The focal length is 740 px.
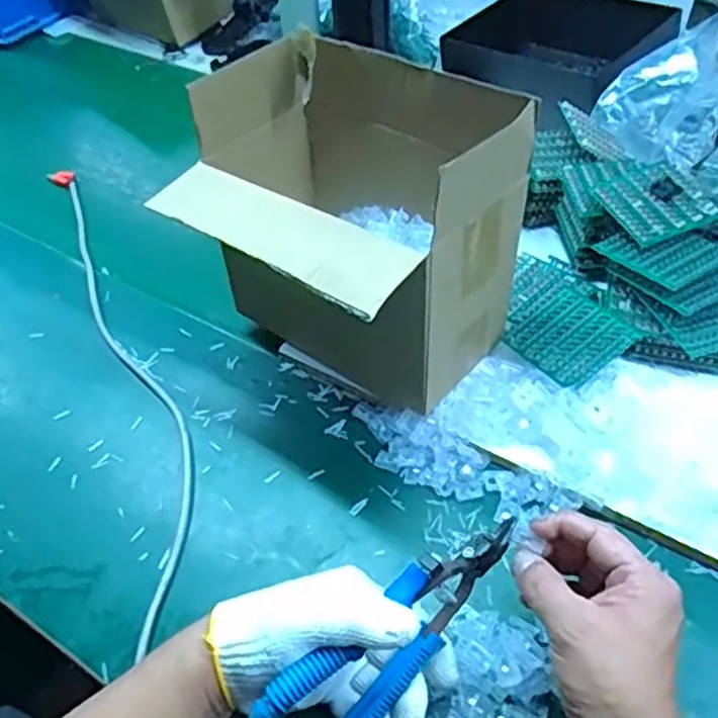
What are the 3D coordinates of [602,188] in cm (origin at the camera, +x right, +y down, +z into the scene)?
(22.8, -16.0, 69.1)

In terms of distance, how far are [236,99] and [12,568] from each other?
409 mm

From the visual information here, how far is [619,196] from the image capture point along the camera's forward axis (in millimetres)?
677

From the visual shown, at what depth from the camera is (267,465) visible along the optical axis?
61.4 cm

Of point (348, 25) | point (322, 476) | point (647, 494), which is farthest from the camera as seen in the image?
point (348, 25)

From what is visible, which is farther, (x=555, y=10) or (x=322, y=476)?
(x=555, y=10)

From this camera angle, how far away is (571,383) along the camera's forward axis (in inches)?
23.67

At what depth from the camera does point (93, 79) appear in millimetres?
1167

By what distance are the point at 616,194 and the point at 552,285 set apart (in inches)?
4.02

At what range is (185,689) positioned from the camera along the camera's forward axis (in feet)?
1.39

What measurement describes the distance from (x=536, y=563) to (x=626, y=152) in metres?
0.45

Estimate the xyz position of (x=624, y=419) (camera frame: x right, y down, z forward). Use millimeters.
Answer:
(202, 46, 561)

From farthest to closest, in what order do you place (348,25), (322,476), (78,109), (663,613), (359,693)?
(78,109) > (348,25) > (322,476) > (359,693) > (663,613)

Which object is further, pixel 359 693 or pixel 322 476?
pixel 322 476

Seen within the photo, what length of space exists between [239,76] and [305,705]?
0.47 m

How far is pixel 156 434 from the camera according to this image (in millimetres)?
639

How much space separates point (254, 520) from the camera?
0.58 m

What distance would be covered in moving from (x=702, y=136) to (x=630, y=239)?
0.16 m

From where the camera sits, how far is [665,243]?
639 millimetres

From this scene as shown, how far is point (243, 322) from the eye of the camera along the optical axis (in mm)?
721

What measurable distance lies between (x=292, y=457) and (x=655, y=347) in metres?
0.32

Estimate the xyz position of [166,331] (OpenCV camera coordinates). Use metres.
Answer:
(-0.191, -0.028, 0.728)
